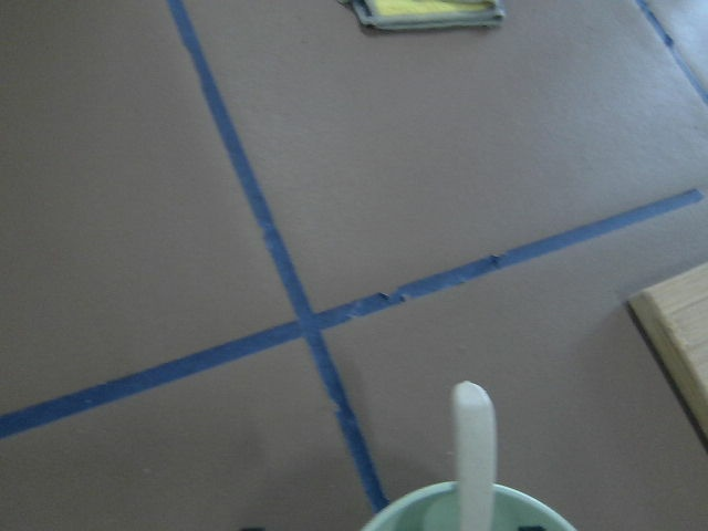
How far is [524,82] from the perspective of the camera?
38.9cm

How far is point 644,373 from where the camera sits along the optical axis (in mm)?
320

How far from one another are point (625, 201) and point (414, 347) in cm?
20.0

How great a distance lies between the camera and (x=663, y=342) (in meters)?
0.322

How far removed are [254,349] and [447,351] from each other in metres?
0.109

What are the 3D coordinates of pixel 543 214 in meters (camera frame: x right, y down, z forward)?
(0.128, -0.037, 0.347)

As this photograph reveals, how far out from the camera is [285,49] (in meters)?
0.348

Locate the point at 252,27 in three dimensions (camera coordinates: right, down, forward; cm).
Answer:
(-6.9, -16.4, 34.9)

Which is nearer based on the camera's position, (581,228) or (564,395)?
(564,395)

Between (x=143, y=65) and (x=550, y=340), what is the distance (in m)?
0.302

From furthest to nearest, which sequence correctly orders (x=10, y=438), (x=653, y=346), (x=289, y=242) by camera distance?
1. (x=653, y=346)
2. (x=289, y=242)
3. (x=10, y=438)

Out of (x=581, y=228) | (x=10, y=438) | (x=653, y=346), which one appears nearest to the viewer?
(x=10, y=438)

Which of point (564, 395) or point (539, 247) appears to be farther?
point (539, 247)

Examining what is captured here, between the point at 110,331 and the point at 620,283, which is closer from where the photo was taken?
the point at 110,331

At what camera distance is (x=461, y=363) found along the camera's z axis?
0.967 feet

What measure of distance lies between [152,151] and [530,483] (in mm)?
283

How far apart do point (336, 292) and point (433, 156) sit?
12.0 centimetres

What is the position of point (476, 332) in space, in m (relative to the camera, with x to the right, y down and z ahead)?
(0.072, 0.038, 0.304)

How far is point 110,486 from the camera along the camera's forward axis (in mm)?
234

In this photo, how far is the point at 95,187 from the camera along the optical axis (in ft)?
0.930

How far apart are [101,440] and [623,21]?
501 mm

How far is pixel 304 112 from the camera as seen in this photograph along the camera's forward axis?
333 mm

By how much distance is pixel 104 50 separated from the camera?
316 millimetres
